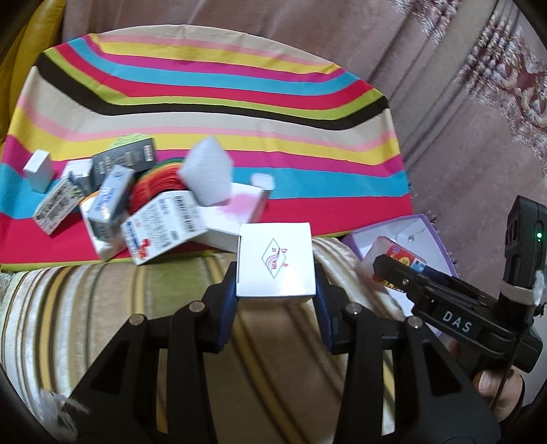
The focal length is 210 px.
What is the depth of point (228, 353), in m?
0.10
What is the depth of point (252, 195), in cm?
20.9
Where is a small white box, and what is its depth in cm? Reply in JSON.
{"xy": [276, 265], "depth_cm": 10.1}
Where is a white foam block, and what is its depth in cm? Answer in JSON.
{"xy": [205, 171], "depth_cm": 17.8}
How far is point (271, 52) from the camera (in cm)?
52.0
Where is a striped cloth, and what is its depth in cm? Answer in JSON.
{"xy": [293, 118], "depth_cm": 48.8}
